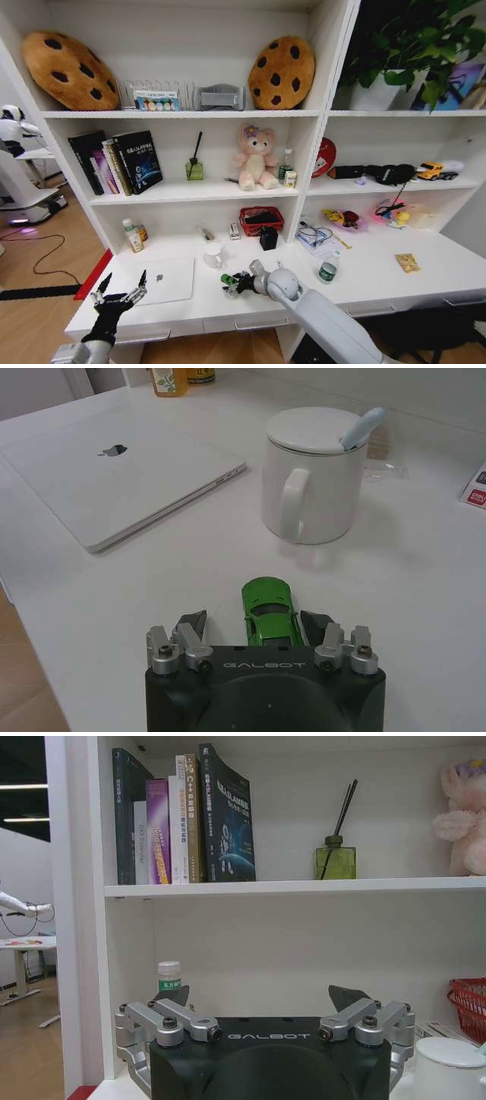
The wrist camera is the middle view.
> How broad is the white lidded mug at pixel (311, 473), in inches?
3.3 inches.
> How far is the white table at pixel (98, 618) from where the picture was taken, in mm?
232 millimeters.
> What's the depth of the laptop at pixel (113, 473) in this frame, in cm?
36.2 centimeters.
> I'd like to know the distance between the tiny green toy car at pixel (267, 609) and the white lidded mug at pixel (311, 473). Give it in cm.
10.7 centimeters.
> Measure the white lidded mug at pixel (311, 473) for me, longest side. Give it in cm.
11.9 centimeters.
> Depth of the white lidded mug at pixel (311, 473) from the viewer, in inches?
8.8 inches.
